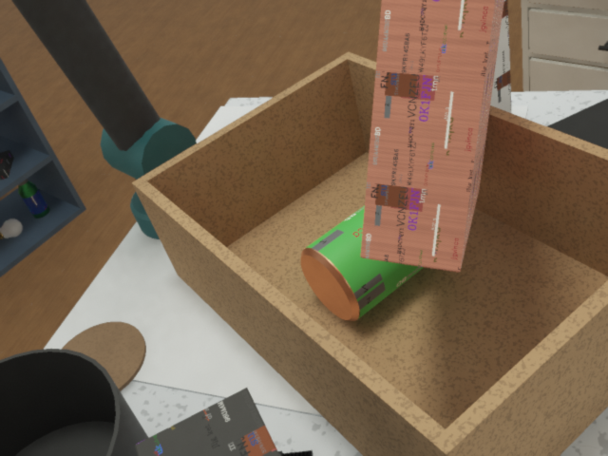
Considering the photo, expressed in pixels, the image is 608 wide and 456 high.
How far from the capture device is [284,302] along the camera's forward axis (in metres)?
0.467

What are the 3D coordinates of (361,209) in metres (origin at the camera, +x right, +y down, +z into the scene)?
(0.049, -0.016, 0.595)

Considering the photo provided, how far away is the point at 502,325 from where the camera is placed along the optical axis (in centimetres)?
55.7

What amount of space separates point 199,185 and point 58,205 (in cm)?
141.6

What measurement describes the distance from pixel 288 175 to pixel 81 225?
1294 mm

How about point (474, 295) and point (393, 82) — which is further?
point (474, 295)

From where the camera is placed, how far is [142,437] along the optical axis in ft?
1.642

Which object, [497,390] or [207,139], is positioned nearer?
[497,390]

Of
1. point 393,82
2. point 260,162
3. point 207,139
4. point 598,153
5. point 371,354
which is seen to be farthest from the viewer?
point 260,162

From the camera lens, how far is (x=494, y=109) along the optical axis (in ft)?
1.892

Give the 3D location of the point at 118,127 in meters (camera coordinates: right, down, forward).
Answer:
(-0.177, -0.095, 0.659)

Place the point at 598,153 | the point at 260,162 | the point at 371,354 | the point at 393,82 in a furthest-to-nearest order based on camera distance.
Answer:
1. the point at 260,162
2. the point at 371,354
3. the point at 598,153
4. the point at 393,82

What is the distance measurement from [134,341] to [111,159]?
0.194 meters

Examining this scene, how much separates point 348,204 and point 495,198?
0.153 meters

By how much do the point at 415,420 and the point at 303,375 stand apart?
146 millimetres

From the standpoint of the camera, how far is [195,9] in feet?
9.263

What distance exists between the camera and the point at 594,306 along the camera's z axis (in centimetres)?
40.8

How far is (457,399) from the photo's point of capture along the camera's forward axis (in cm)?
51.6

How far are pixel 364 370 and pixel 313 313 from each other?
0.204 metres

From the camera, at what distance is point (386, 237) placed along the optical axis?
1.331ft

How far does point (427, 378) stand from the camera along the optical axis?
53.6 centimetres

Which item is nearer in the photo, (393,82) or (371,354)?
(393,82)

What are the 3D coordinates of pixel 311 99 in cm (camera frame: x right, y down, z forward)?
(0.7, -12.9, 69.2)
